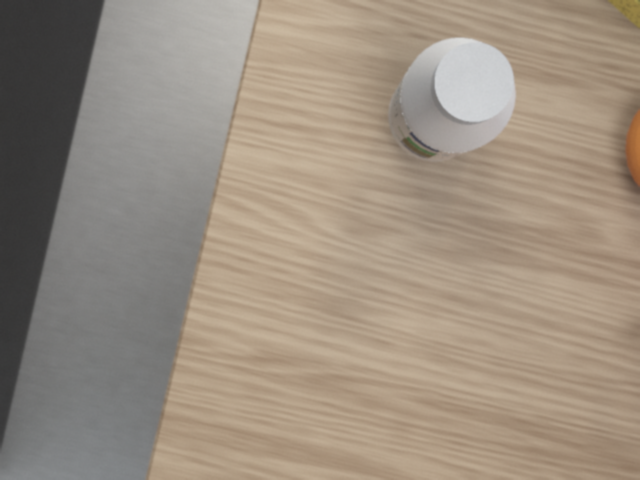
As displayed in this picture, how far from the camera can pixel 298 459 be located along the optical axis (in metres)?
0.465

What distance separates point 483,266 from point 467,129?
11.9 cm

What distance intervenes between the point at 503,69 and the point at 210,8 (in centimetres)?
77.0

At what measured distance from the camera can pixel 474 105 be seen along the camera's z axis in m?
0.340

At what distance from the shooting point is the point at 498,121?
36.6 centimetres

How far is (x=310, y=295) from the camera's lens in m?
0.462

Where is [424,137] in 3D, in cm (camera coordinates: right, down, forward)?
(4.4, -4.3, 37.6)

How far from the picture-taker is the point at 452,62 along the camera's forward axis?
1.114 ft

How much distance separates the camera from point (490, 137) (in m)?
0.374

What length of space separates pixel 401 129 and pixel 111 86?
715 millimetres

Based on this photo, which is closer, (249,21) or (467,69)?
(467,69)

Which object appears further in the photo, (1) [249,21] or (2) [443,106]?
(1) [249,21]

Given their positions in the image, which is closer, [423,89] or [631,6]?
[423,89]

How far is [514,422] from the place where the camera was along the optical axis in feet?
1.522

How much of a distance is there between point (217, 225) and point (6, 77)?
44.1 centimetres

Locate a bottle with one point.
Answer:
(452,100)

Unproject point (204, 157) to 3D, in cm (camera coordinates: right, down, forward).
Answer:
(-13.7, -9.8, 106.0)

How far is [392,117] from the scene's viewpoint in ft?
1.424
